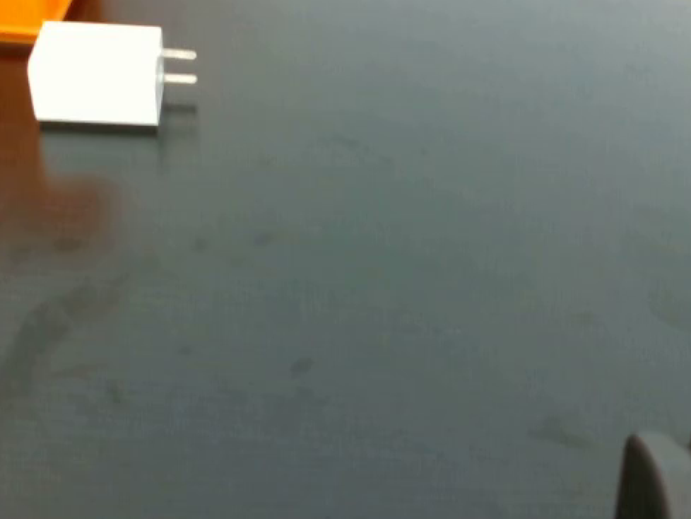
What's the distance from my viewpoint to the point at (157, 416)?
approx. 0.268 meters
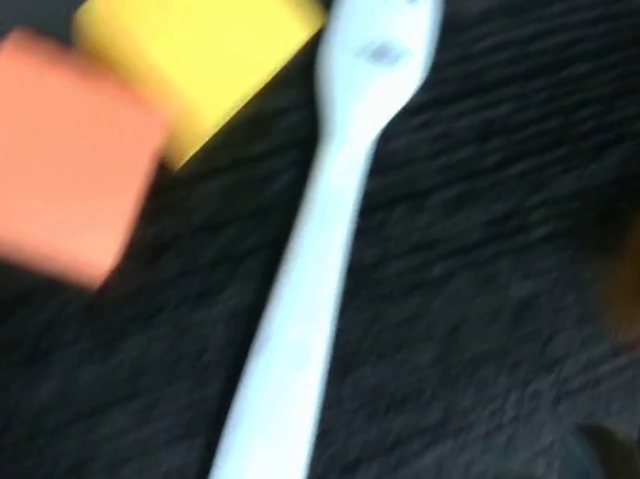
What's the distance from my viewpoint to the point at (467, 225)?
approx. 0.244 meters
